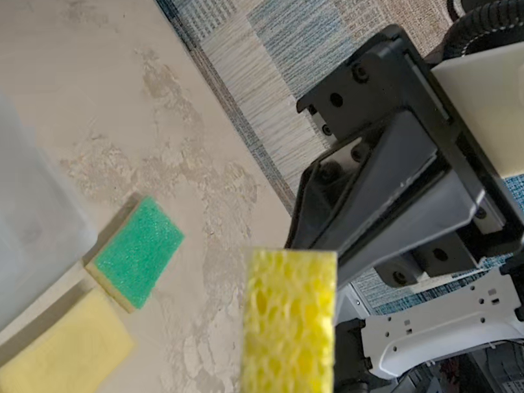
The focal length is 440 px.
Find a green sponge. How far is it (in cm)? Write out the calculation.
Pixel: (130, 262)
Edge pixels: (115, 234), (161, 272)
Size in the image = √((161 − 115)² + (272 − 234)²) = 60 px
Real size ≈ 6.6 cm
Depth = focal length × real size / size in the image = 440 × 6.6 / 60 = 48.4 cm
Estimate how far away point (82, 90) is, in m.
0.540
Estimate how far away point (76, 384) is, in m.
0.383
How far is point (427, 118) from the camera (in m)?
0.165
